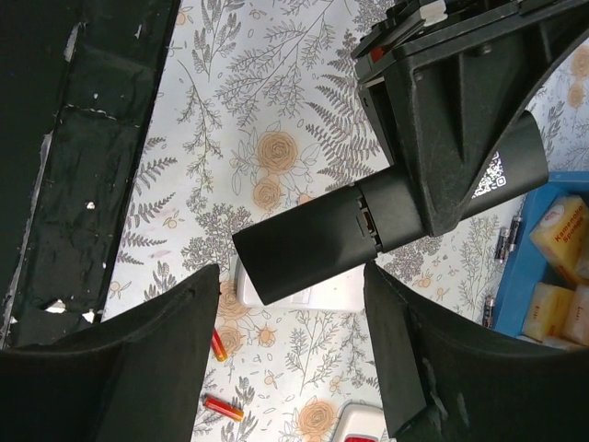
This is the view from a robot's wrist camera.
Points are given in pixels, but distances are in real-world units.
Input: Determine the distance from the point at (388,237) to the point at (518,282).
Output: 0.362 m.
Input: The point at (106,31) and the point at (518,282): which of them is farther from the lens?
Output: The point at (518,282).
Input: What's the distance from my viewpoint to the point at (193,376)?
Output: 0.111 m.
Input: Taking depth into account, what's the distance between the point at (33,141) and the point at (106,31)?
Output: 0.105 m.
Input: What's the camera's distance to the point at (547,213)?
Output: 0.437 m.
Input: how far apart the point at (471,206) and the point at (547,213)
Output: 0.344 m.
